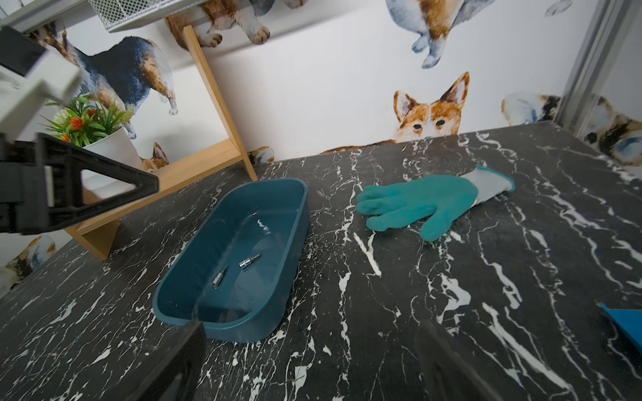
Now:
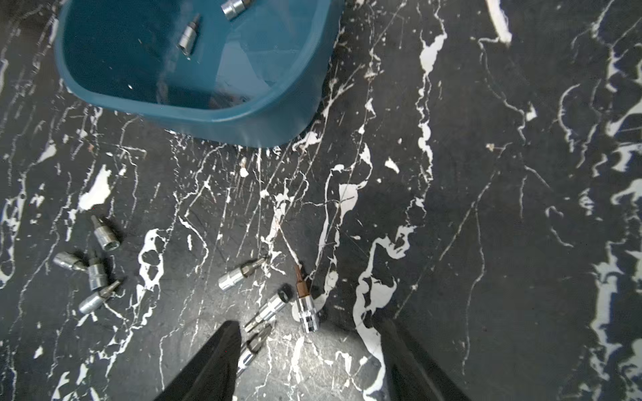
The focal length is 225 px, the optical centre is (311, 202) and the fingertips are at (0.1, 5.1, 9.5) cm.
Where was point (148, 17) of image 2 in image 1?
[198, 268]
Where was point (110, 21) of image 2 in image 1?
[181, 275]
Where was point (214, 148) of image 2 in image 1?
[219, 345]
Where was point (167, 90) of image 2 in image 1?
[198, 309]
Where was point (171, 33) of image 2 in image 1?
[209, 276]
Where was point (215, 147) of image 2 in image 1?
[219, 344]
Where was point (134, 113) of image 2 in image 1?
[173, 324]
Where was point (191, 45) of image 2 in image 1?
[218, 281]
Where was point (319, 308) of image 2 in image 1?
out of view
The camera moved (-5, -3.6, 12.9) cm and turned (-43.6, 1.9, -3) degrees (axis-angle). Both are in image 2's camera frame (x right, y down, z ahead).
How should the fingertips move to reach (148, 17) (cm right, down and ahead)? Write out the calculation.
Match in image 1: (198, 268)
Lens distortion: small, but non-square pixels can throw off triangulation
Estimated depth: about 17.7 cm
Right of the camera: about -12.8 cm
Down from the camera: about -13.7 cm
Offset = (right, down, depth) - fingertips = (-12.8, -13.7, 17.7) - (0.1, 5.1, 9.5) = (-12.9, -18.8, 8.2) cm
Would the fingertips close on that exact spot? no
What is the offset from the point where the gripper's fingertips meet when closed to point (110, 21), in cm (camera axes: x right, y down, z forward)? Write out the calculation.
Match in image 1: (181, 275)
Lens distortion: small, but non-square pixels can throw off triangulation
Estimated depth: about 15.6 cm
Right of the camera: about -14.0 cm
Down from the camera: about -11.8 cm
Offset = (right, down, depth) - fingertips = (-14.0, -11.8, 15.6) - (0.1, 5.1, 9.5) = (-14.1, -16.9, 6.1) cm
Would the fingertips close on that exact spot? no
